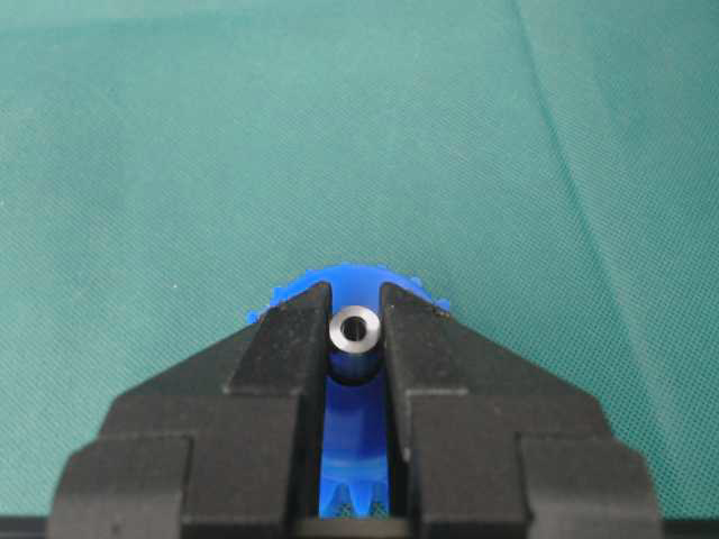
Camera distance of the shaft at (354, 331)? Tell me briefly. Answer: 14.6 cm from the camera.
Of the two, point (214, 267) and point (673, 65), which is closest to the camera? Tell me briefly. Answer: Looks like point (214, 267).
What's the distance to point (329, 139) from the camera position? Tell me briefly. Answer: Depth: 25.0 cm.
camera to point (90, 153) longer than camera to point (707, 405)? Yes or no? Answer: Yes.
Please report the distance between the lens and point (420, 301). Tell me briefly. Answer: Roughly 13.7 cm from the viewpoint.
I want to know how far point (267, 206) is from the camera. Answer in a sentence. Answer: Its depth is about 23.9 cm.
